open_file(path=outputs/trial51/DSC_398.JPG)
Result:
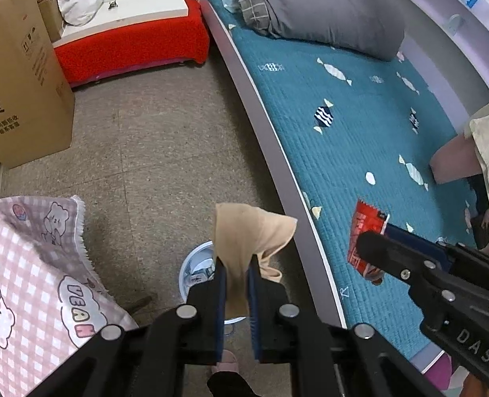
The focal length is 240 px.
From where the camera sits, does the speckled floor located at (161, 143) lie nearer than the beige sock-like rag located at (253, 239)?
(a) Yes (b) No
b
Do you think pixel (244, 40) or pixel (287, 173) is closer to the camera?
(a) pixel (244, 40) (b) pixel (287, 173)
b
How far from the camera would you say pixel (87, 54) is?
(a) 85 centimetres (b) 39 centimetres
a
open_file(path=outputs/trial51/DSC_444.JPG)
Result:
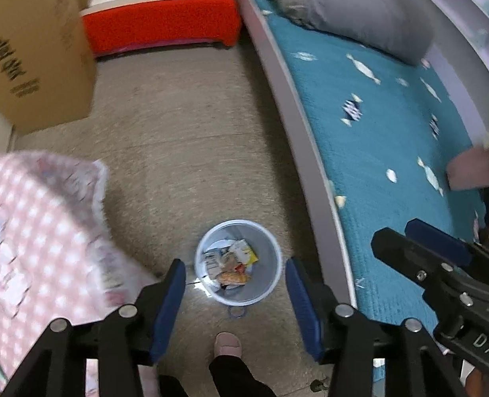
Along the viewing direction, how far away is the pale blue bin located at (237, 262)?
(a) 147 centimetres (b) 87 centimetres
b
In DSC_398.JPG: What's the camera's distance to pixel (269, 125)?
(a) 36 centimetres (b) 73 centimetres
b
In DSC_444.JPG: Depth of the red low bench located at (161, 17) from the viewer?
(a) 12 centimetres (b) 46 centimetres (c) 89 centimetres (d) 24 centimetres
c
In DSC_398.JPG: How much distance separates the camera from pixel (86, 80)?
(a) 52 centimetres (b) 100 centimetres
b
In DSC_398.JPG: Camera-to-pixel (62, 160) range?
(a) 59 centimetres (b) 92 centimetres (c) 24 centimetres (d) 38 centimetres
b
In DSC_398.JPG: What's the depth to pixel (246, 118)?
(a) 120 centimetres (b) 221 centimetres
a
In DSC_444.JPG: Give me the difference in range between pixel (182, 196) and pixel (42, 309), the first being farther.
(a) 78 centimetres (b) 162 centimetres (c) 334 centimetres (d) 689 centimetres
a
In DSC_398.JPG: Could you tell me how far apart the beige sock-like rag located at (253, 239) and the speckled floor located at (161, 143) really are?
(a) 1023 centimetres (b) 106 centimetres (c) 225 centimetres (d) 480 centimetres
b
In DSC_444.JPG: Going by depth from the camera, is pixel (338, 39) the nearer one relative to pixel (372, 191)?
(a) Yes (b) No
b
